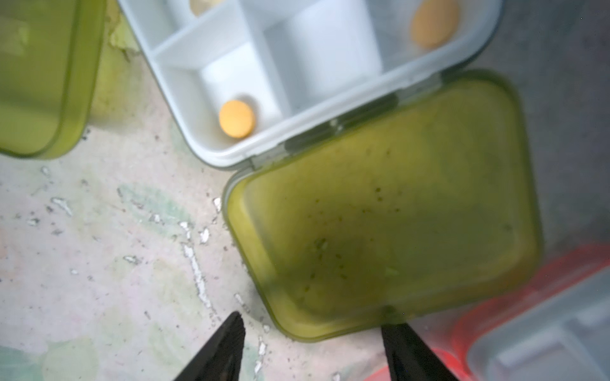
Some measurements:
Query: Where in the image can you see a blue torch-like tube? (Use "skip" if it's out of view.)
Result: skip
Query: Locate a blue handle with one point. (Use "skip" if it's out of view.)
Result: skip
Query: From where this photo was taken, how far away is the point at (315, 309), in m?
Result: 0.098 m
